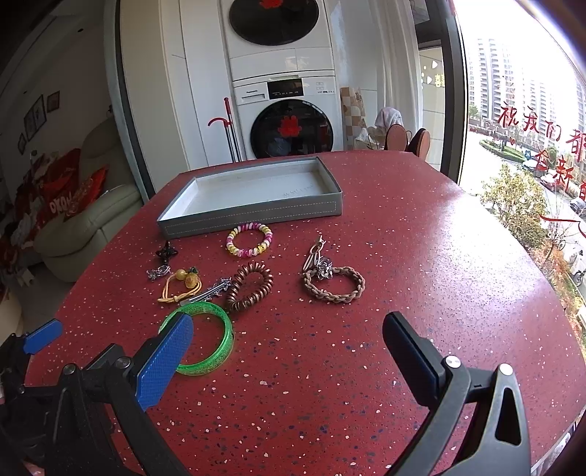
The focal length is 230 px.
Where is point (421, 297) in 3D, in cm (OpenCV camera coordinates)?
(13.2, 4.6, 19.0)

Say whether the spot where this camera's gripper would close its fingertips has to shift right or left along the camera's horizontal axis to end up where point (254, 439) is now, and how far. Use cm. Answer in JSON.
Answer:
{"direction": "left", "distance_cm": 2.3}

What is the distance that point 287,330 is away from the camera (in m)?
0.187

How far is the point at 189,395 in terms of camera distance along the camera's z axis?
0.141 meters

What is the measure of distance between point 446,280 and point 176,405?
0.933 ft

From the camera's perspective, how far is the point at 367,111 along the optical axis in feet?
3.877

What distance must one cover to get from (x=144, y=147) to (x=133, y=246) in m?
0.947

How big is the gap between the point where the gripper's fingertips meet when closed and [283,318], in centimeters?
7.2

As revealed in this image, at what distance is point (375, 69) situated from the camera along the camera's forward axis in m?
1.010

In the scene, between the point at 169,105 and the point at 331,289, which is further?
the point at 169,105

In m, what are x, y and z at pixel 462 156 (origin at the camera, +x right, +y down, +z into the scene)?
(0.865, -0.462, 0.786)

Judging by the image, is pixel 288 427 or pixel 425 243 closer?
pixel 288 427

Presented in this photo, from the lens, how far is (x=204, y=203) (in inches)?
16.60

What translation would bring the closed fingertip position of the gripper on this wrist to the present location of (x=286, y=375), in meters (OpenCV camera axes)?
(-0.001, 0.059, 0.024)

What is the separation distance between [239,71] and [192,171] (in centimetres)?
81.0

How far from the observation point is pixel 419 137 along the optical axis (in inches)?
30.76

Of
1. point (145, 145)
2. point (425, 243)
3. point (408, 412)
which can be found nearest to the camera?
point (408, 412)

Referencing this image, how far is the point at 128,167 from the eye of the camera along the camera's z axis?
110.4cm

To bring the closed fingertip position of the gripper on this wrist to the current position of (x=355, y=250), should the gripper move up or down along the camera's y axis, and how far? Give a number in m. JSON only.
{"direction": "up", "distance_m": 0.037}

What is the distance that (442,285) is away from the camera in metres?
0.194

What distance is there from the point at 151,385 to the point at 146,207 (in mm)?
546

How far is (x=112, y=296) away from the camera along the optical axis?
0.799ft

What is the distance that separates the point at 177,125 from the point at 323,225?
101.5 cm

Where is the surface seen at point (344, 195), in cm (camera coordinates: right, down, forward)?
(10.1, -9.5, 37.4)

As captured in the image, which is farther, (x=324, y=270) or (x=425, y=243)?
(x=425, y=243)

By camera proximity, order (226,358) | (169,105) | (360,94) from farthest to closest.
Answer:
(360,94) → (169,105) → (226,358)

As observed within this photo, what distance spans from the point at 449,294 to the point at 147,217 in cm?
55.3
